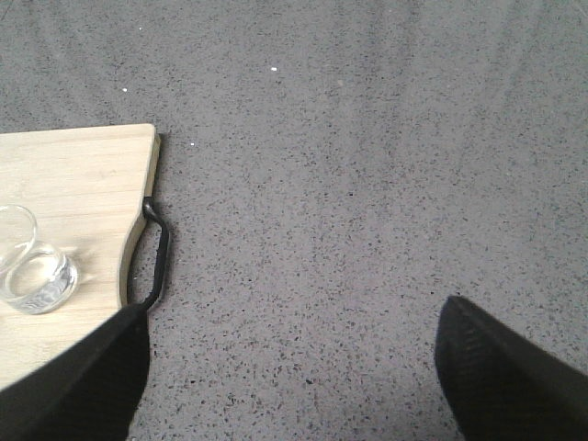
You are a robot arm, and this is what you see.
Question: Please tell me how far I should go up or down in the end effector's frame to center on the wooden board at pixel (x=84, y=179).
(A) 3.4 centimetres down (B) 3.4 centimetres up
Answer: A

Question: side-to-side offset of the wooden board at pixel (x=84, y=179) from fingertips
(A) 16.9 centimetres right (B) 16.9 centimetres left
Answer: B

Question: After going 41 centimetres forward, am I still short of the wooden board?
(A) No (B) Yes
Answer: A

